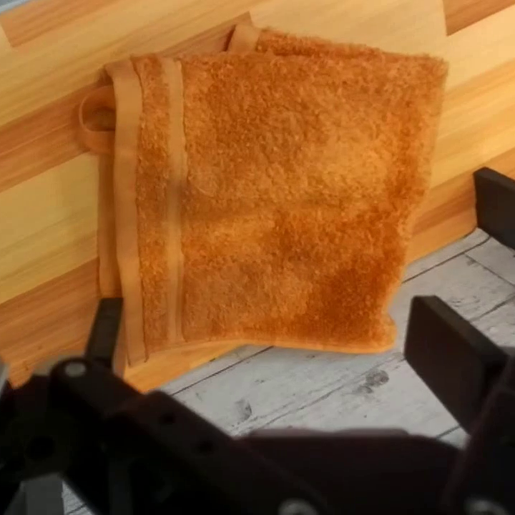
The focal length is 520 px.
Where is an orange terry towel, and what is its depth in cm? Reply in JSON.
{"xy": [271, 140], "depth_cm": 29.1}
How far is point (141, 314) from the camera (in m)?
0.32
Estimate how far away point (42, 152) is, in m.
0.28
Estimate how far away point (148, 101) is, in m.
0.27
